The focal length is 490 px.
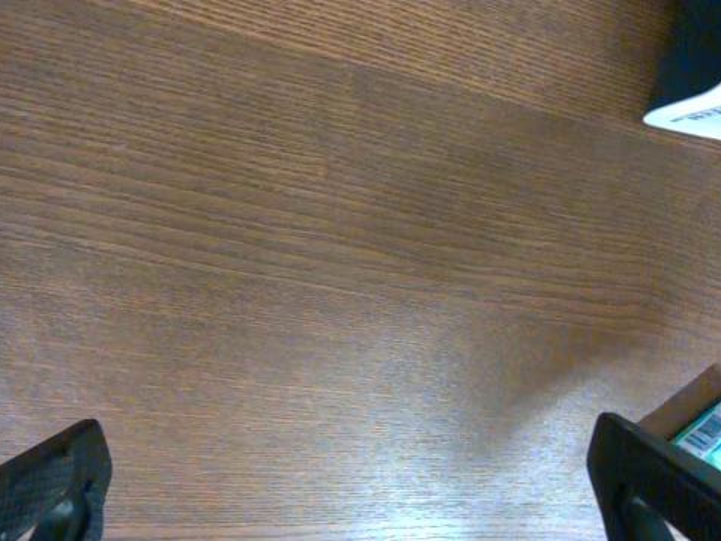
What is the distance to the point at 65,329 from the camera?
0.218 metres

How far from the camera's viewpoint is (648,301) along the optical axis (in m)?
0.284

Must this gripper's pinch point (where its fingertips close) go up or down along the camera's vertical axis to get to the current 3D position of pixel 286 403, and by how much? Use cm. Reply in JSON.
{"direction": "down", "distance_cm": 3.4}

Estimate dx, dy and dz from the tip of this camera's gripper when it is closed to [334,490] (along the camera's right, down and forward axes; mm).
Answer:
(-12, 87, 172)

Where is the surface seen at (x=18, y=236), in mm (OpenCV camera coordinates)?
(-147, -15, 206)

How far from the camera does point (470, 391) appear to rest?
0.271m

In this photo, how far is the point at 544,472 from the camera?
0.296m

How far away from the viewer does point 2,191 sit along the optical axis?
0.657 feet

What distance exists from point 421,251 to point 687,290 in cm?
16.9

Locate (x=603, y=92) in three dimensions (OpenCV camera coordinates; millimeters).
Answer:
(123, -90, 248)

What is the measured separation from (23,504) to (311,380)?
7.17 inches

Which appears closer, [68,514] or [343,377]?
[68,514]

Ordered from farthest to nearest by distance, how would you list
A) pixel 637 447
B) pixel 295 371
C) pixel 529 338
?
pixel 529 338, pixel 295 371, pixel 637 447

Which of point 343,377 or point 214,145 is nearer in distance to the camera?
point 214,145

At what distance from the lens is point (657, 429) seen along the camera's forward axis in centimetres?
30.8

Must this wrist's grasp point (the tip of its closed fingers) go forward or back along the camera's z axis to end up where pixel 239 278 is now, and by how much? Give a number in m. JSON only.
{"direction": "forward", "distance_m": 0.135}

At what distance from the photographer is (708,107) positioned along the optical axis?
218 mm

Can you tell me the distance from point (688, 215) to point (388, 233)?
176 millimetres

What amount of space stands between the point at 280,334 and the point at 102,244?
9.0 cm

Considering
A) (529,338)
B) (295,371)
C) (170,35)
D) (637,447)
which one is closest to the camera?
(637,447)

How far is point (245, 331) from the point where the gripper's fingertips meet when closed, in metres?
0.151

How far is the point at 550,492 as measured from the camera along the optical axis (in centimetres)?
30.1

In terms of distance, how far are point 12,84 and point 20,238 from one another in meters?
0.063

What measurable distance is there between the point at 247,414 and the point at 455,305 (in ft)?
0.397

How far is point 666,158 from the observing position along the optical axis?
26.5 cm

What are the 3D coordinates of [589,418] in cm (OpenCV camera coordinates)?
(13.8, 8.9, 29.4)

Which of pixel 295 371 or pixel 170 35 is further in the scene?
pixel 295 371
